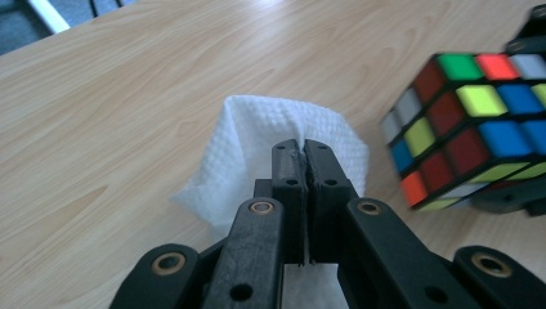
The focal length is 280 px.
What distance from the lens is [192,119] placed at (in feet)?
0.781

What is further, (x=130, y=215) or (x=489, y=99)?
(x=130, y=215)

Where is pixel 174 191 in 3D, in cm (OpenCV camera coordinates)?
(-7.2, 2.6, 20.3)

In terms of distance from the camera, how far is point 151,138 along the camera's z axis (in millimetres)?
226

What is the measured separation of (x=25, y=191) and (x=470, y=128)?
0.898ft

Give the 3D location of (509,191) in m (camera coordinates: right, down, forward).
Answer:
(0.110, 0.017, 0.130)

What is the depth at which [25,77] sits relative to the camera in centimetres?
25.6

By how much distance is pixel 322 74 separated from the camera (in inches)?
10.72

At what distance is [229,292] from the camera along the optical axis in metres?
0.048

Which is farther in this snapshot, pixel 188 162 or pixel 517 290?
pixel 188 162

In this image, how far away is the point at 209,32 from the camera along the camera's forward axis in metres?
0.299

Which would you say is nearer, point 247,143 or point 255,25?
point 247,143

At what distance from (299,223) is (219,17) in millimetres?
301

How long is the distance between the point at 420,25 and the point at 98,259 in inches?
15.11

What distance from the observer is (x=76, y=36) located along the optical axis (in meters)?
0.288

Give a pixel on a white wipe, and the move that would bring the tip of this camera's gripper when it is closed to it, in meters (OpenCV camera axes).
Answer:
(258, 138), offset (-0.016, -0.015, 0.008)

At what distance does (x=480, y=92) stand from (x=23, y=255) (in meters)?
0.268

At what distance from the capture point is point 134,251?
0.592 feet
